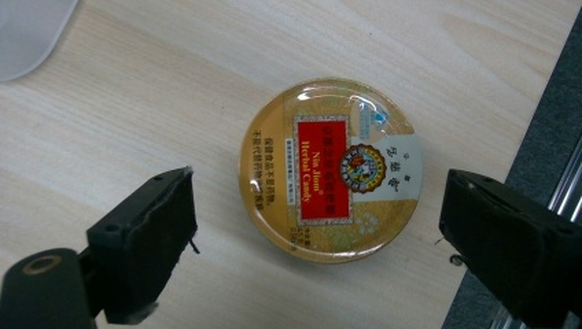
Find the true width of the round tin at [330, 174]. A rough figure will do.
~7 cm

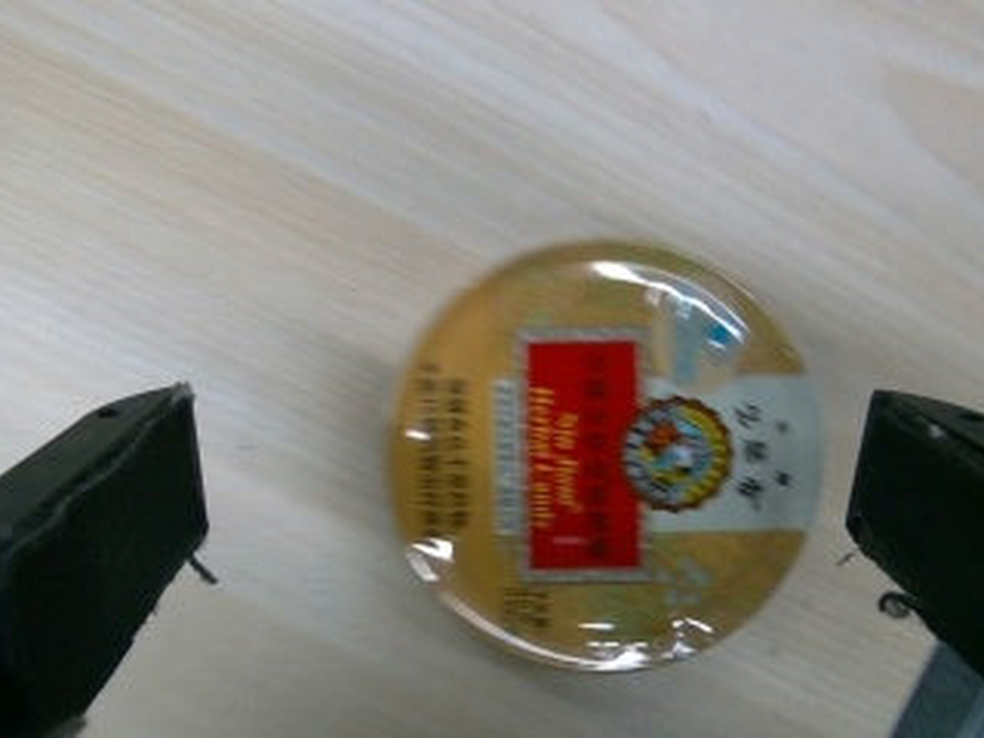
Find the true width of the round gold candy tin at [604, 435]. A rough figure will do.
~7 cm

